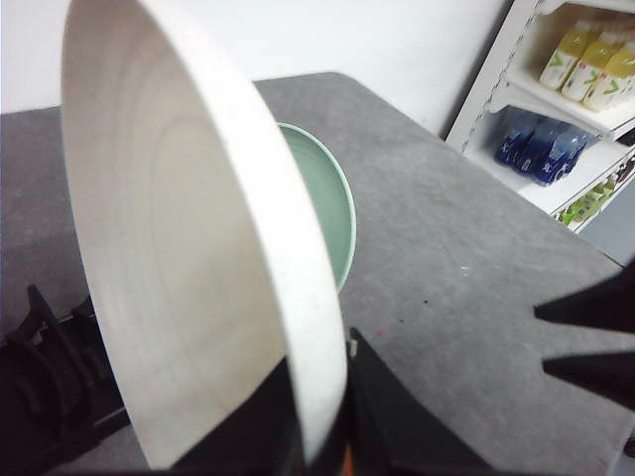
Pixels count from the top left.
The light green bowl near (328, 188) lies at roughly 0.408 m from the camera.
